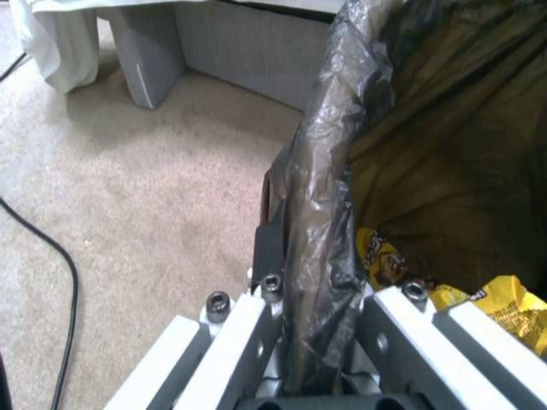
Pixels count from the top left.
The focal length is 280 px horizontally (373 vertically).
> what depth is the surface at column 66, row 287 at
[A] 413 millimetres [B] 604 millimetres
[A]
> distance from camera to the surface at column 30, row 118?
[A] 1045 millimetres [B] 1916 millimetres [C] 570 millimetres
[C]
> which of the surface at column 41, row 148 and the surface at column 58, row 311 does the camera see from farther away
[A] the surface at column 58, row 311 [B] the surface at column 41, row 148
[B]
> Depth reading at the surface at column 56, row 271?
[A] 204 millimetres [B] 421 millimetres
[B]
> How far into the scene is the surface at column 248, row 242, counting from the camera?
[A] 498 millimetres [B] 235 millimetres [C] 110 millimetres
[A]
